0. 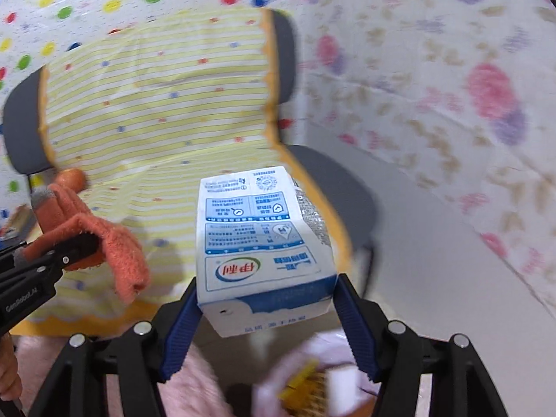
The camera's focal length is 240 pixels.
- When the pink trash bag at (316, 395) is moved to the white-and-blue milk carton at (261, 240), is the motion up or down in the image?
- Up.
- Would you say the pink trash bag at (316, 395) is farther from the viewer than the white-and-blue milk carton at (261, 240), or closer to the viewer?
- Farther.
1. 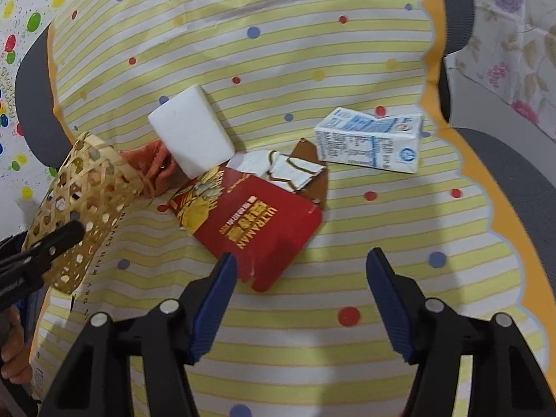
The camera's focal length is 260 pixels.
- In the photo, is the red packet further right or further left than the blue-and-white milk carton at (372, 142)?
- Left.
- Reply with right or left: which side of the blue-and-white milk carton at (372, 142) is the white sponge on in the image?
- Left.
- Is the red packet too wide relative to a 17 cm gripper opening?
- No.
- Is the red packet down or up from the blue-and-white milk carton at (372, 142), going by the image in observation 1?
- Down.
